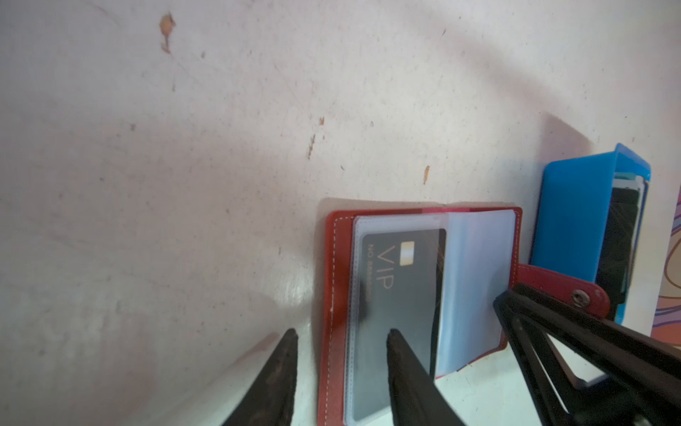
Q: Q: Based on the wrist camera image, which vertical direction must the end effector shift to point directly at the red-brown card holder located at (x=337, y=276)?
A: up
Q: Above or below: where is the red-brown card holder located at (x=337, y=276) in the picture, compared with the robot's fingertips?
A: above
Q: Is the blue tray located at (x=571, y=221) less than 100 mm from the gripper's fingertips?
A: no
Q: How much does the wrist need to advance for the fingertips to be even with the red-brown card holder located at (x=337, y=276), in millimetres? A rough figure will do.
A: 18
